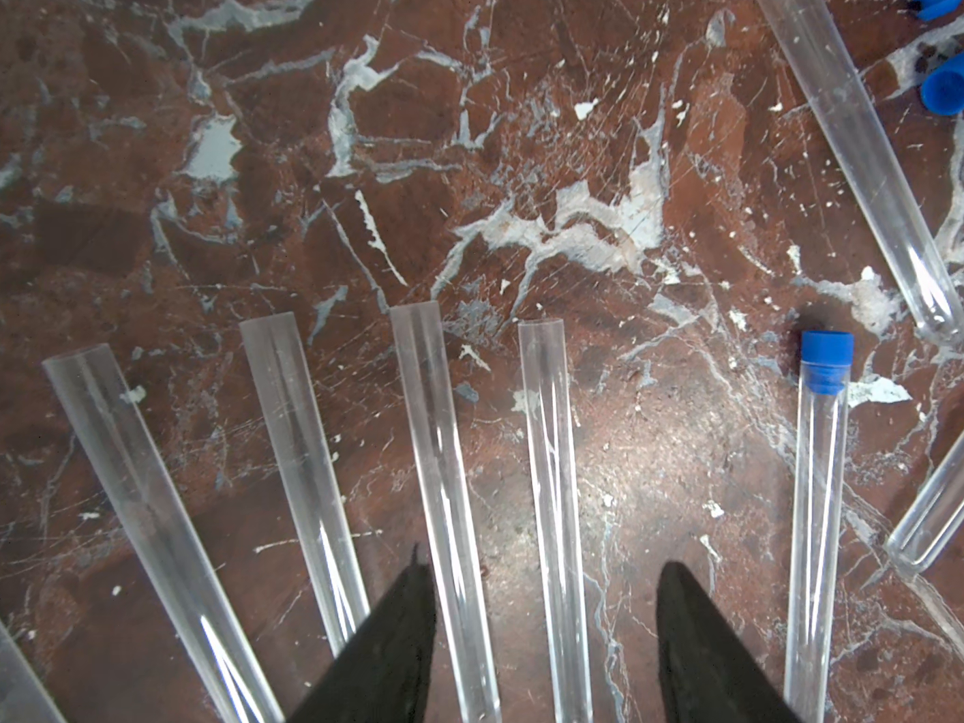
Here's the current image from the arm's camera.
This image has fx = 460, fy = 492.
Advance the TCP 200 millimetres along its approach direction: would it remain short of the loose stoppers? No
Which side would I find the loose stoppers on relative to my fingers, left or right? Right for the loose stoppers.
Give the vertical distance between the gripper's pointing direction and the loose stoppers in the hand-mounted camera view. That's 89 millimetres up, gripper frame.
